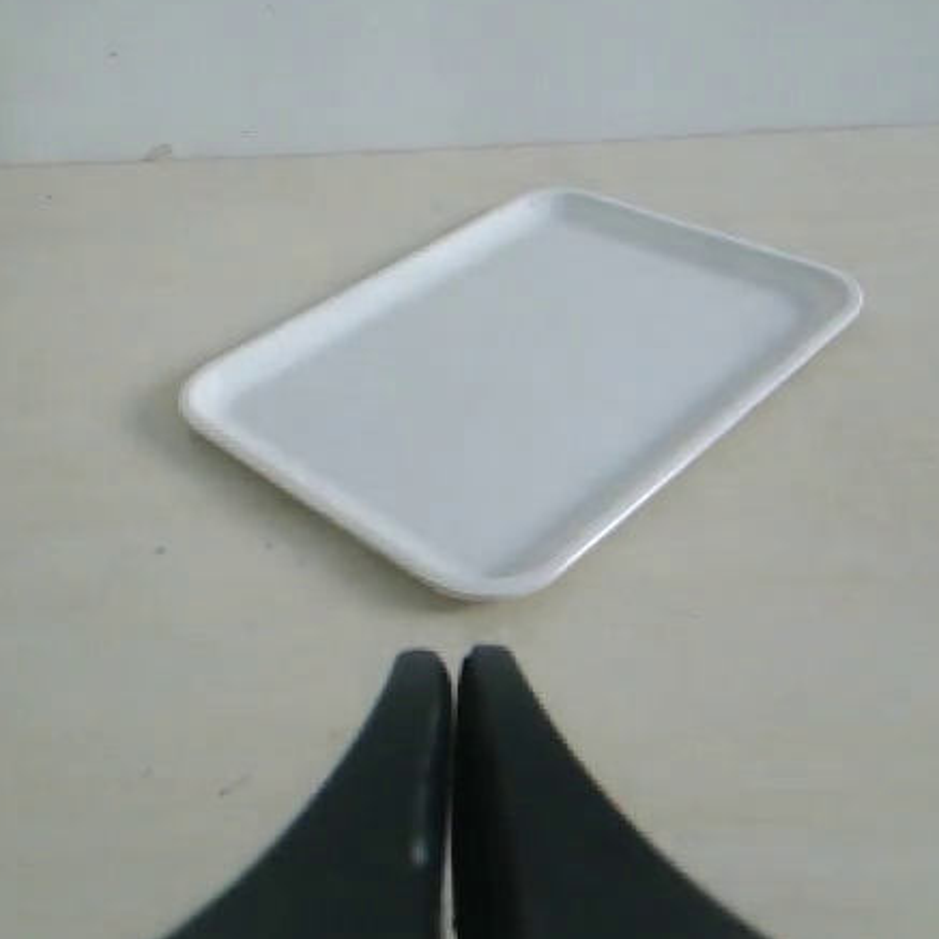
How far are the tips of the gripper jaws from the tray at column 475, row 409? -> The tray at column 475, row 409 is 315 mm away.
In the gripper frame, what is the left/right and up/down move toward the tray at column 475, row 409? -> Shift 10 mm right and 67 mm down.
